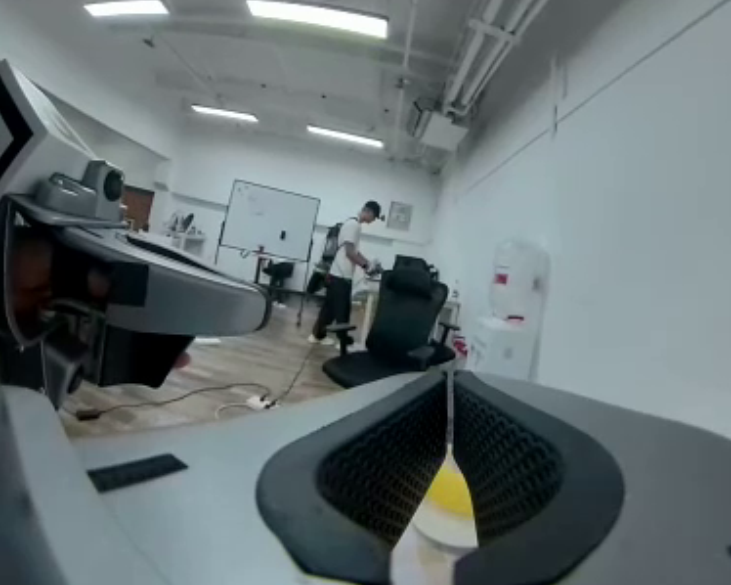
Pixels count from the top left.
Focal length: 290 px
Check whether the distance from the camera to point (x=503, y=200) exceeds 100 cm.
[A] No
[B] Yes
B
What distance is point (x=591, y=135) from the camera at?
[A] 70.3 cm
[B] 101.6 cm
B
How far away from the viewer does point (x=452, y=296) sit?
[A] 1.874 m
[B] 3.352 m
B
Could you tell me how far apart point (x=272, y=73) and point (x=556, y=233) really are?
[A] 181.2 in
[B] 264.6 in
A
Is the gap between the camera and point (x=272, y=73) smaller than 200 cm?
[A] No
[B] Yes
A
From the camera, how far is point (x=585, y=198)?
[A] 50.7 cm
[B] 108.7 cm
B
